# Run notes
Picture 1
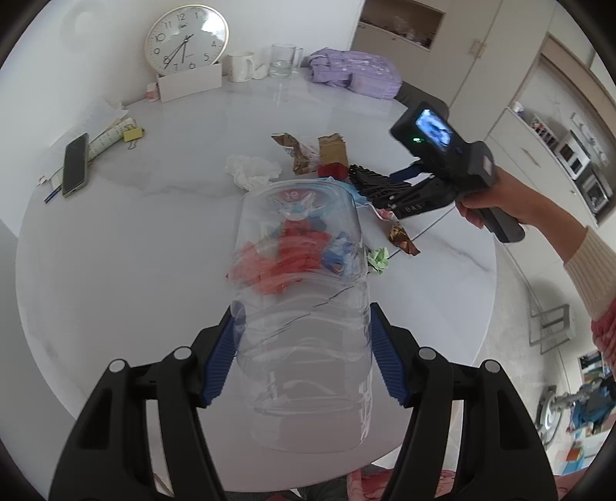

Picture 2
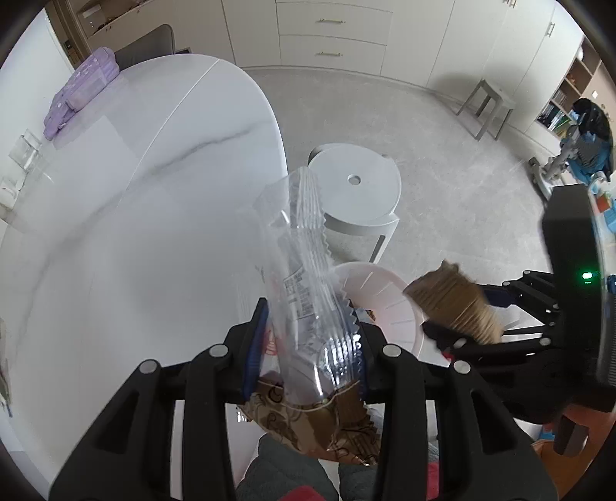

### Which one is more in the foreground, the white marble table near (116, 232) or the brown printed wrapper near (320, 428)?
the brown printed wrapper

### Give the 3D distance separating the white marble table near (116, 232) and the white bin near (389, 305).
53.8 cm

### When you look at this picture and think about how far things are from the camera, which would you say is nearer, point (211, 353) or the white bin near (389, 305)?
point (211, 353)

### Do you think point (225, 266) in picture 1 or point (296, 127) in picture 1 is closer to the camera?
point (225, 266) in picture 1

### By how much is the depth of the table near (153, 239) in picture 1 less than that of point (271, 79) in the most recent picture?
117.1 cm

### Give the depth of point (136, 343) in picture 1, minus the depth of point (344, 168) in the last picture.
-40.4 cm

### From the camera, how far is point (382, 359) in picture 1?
9.0 cm

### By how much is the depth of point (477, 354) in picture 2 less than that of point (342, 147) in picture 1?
29.8 cm

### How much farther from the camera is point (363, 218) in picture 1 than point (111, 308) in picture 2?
19.3 cm

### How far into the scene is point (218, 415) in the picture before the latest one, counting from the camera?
21.6 cm

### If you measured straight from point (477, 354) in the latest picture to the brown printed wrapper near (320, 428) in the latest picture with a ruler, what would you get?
10.6 cm

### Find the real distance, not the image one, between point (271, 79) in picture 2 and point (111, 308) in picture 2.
189.1 cm

